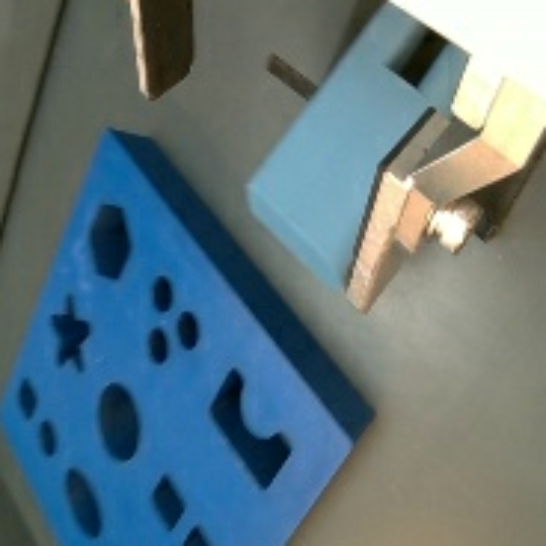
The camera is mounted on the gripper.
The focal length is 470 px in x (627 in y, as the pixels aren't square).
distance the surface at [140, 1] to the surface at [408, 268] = 19.6 cm
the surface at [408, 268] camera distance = 28.4 cm
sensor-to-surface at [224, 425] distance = 29.2 cm
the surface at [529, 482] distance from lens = 26.2 cm
